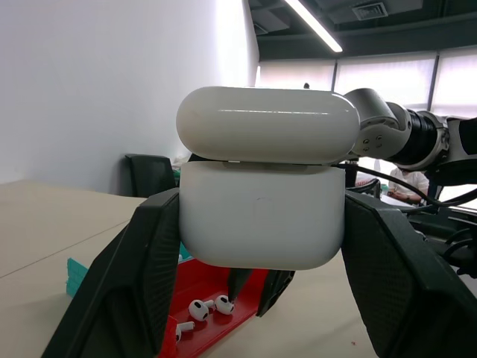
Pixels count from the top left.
Test: the earbud at (197, 307) width greater than 40 mm? Yes or no? -> no
Let me know the depth of the earbud at (197, 307). In millimeters, please. -> ~282 mm
